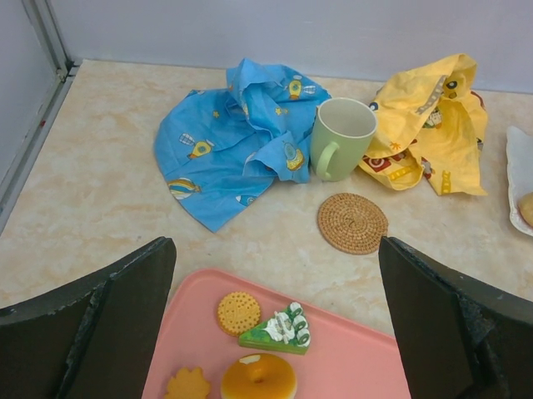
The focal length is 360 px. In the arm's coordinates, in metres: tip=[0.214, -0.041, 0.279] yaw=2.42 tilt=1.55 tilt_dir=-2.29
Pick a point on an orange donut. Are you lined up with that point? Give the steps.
Orange donut: at (258, 377)
Going straight down, the gripper lands at: (246, 376)
Offset right in the image ≈ 0.011 m
Offset up in the image ≈ 0.001 m
Image right, in the arm's axes = (cos(yaw), sin(yaw)) = (cos(2.42), sin(2.42)) = (-0.751, 0.661)
Image up, in the arm's axes = (-sin(yaw), cos(yaw)) = (-0.661, -0.751)
Move = offset right × image right + offset up × image up = 0.011 × (-0.751, 0.661) + 0.001 × (-0.661, -0.751) = (-0.009, 0.007) m
New position = tip + move = (0.214, -0.041) + (-0.009, 0.007) = (0.205, -0.034) m
Length of the move = √((-0.009)² + 0.007²) = 0.011 m
Lined up (within 0.02 m)? 0.011 < 0.02, so yes
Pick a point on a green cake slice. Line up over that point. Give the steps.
Green cake slice: at (281, 334)
Going straight down, the gripper lands at: (246, 376)
Offset right in the image ≈ 0.033 m
Offset up in the image ≈ 0.041 m
Image right, in the arm's axes = (cos(yaw), sin(yaw)) = (cos(2.42), sin(2.42)) = (-0.751, 0.661)
Image up, in the arm's axes = (-sin(yaw), cos(yaw)) = (-0.661, -0.751)
Move = offset right × image right + offset up × image up = 0.033 × (-0.751, 0.661) + 0.041 × (-0.661, -0.751) = (-0.052, -0.009) m
New position = tip + move = (0.214, -0.041) + (-0.052, -0.009) = (0.162, -0.050) m
Length of the move = √((-0.052)² + (-0.009)²) = 0.053 m
Lined up to begin with (within 0.02 m)? 0.053 ≥ 0.02, so no
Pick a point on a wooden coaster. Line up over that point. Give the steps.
Wooden coaster: at (351, 219)
Going straight down, the gripper lands at: (246, 376)
Offset right in the image ≈ 0.136 m
Offset up in the image ≈ 0.212 m
Image right, in the arm's axes = (cos(yaw), sin(yaw)) = (cos(2.42), sin(2.42)) = (-0.751, 0.661)
Image up, in the arm's axes = (-sin(yaw), cos(yaw)) = (-0.661, -0.751)
Move = offset right × image right + offset up × image up = 0.136 × (-0.751, 0.661) + 0.212 × (-0.661, -0.751) = (-0.242, -0.069) m
New position = tip + move = (0.214, -0.041) + (-0.242, -0.069) = (-0.028, -0.110) m
Length of the move = √((-0.242)² + (-0.069)²) = 0.252 m
Lined up to begin with (within 0.02 m)? 0.252 ≥ 0.02, so no
